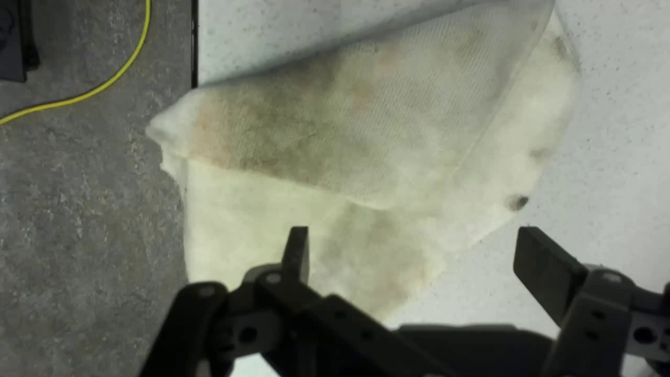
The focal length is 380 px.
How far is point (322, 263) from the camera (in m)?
0.28
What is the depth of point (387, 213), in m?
0.27
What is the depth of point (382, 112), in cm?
23.4
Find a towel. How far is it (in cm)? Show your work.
Location: (380, 143)
Opposite edges: (183, 238), (570, 112)
Apparent span = √((570 - 183)² + (238 - 112)²) = 407 px
Actual span ≈ 28.0 cm
Distance from the camera = focal length × actual span / apparent span = 380 × 28.0 / 407 = 26.1 cm
